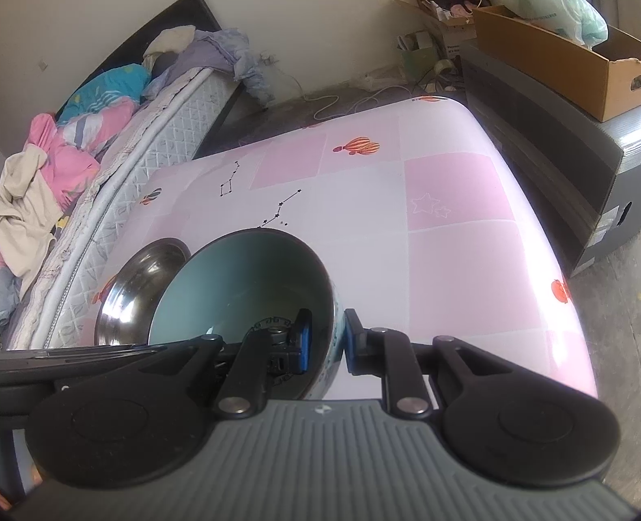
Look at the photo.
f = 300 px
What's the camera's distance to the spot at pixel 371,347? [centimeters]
Around 9.9 centimeters.
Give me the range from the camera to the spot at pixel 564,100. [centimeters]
35.5 centimeters.
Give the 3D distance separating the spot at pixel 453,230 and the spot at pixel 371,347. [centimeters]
The distance is about 17.7 centimeters.
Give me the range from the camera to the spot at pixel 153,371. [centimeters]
Looks like 6.9 centimeters.
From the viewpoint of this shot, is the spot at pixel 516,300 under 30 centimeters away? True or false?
true
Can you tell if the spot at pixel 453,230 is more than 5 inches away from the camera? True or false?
true
